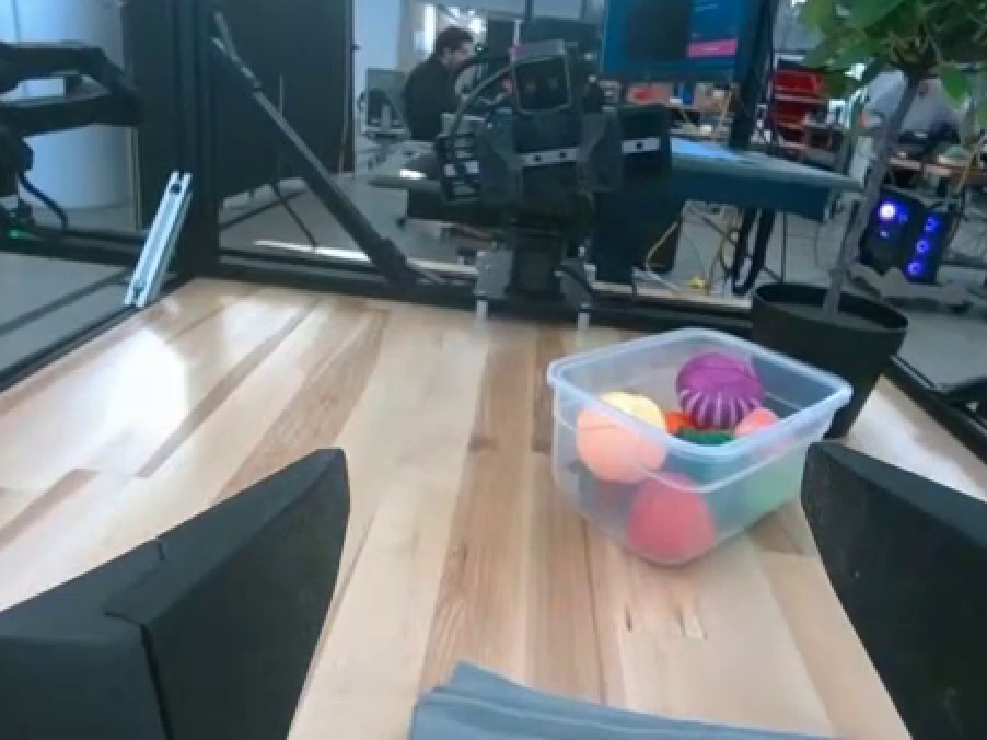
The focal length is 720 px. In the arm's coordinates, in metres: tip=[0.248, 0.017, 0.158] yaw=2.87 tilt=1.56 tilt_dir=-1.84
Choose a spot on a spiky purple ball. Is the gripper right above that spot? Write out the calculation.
Spiky purple ball: at (721, 379)
Going straight down, the gripper lands: below the image
Offset right in the image ≈ 0.141 m
Offset up in the image ≈ 0.324 m
Image right, in the arm's axes = (cos(yaw), sin(yaw)) = (cos(2.87), sin(2.87)) = (-0.963, 0.268)
Image up, in the arm's axes = (-sin(yaw), cos(yaw)) = (-0.268, -0.963)
Move = offset right * image right + offset up * image up = 0.141 * (-0.963, 0.268) + 0.324 * (-0.268, -0.963) = (-0.223, -0.274) m
New position = tip + move = (0.248, 0.017) + (-0.223, -0.274) = (0.025, -0.257) m
Distance to move = sqrt((-0.223)^2 + (-0.274)^2) = 0.353 m
Lined up (within 0.02 m)? 0.353 >= 0.02, so no
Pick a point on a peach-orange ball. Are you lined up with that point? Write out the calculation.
Peach-orange ball: at (622, 445)
Going straight down, the gripper lands: below the image
Offset right in the image ≈ 0.066 m
Offset up in the image ≈ 0.230 m
Image right, in the arm's axes = (cos(yaw), sin(yaw)) = (cos(2.87), sin(2.87)) = (-0.963, 0.268)
Image up, in the arm's axes = (-sin(yaw), cos(yaw)) = (-0.268, -0.963)
Move = offset right * image right + offset up * image up = 0.066 * (-0.963, 0.268) + 0.230 * (-0.268, -0.963) = (-0.125, -0.204) m
New position = tip + move = (0.248, 0.017) + (-0.125, -0.204) = (0.123, -0.187) m
Distance to move = sqrt((-0.125)^2 + (-0.204)^2) = 0.239 m
Lined up (within 0.02 m)? 0.239 >= 0.02, so no
